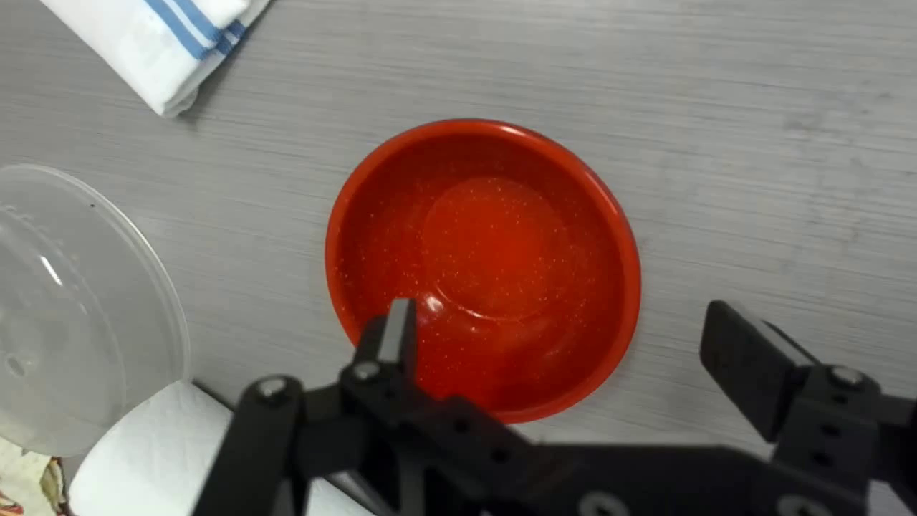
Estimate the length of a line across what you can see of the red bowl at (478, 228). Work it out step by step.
True size ≈ 16.0 cm
Opposite edges: (352, 174), (623, 355)
Size in pixels = sqrt((623 - 352)^2 + (355 - 174)^2) = 326 px
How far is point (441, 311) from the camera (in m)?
0.33
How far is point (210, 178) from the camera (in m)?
0.37
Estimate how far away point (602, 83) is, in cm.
27.1
